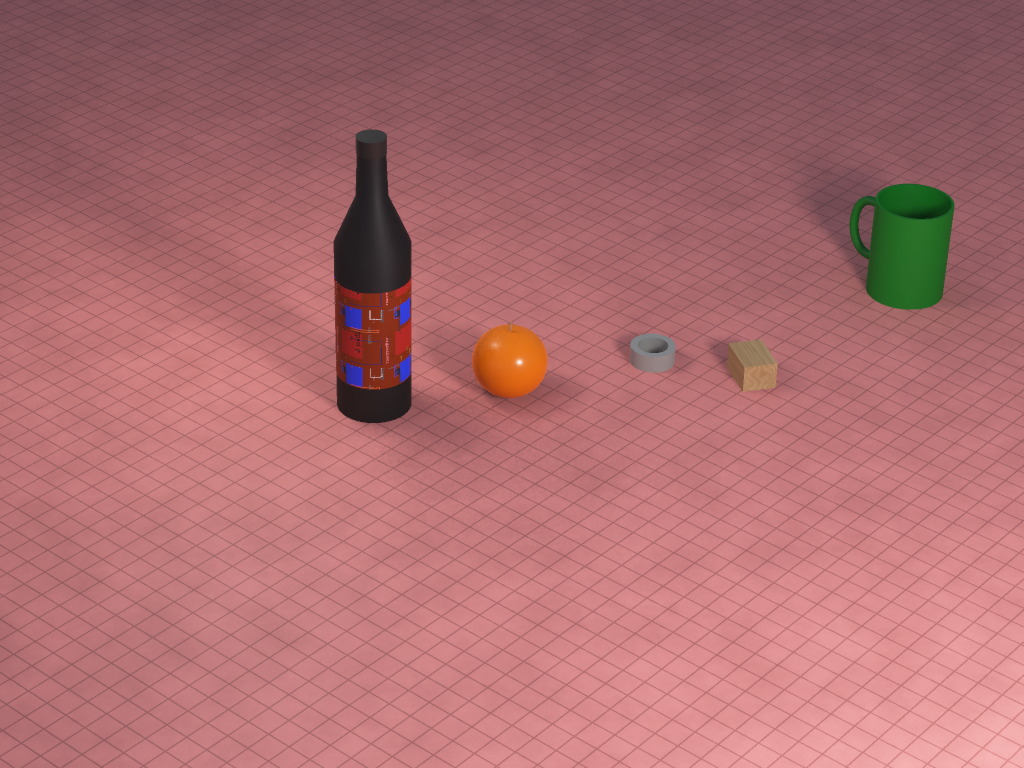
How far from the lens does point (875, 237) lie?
2.65 m

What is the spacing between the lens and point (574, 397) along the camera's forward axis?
2.50 m

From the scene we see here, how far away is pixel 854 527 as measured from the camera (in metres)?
2.31

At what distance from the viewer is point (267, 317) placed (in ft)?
8.60

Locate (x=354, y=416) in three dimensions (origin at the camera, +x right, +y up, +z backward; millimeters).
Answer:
(-158, -33, -2451)

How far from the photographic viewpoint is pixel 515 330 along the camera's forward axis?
2470mm

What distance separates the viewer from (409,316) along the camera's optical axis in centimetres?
241.5

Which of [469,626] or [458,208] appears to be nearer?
[469,626]

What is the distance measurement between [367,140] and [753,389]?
49.6cm

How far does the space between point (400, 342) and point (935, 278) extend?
0.62 meters

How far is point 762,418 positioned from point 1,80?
1186mm

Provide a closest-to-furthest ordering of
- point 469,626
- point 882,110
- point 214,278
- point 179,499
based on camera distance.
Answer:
point 469,626 → point 179,499 → point 214,278 → point 882,110

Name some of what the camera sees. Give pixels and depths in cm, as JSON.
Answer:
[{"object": "bottle", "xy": [373, 295], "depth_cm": 237.1}, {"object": "block", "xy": [752, 365], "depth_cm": 250.2}]

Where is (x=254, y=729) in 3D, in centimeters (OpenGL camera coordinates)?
(-21.6, -29.0, -204.6)

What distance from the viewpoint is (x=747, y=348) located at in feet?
8.30

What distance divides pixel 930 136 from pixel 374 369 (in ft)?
3.10

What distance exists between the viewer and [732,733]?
2054 mm

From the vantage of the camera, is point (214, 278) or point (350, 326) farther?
point (214, 278)
